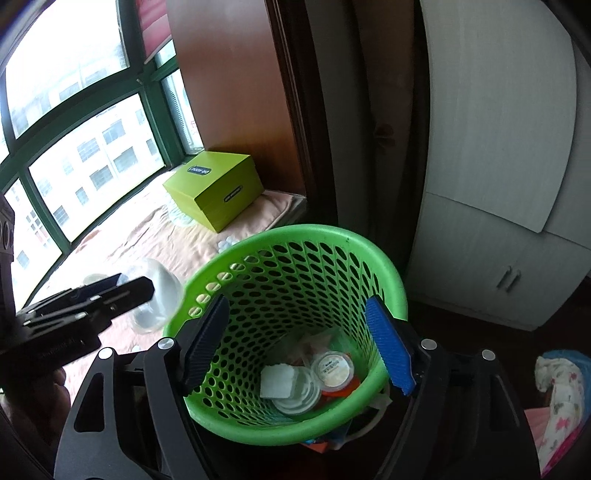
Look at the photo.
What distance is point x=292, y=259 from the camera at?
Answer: Around 33.9cm.
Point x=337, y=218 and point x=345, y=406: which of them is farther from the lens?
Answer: My answer is point x=337, y=218.
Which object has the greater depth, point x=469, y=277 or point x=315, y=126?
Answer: Point x=469, y=277, I'd say.
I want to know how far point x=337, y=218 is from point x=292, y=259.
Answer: Close to 25.5cm.
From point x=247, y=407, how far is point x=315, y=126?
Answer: Just about 46.0cm.
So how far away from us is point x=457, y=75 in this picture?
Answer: It's 27.4cm away.
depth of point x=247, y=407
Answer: The depth is 23.5cm.
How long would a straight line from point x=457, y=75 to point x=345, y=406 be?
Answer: Estimated: 54.3cm.
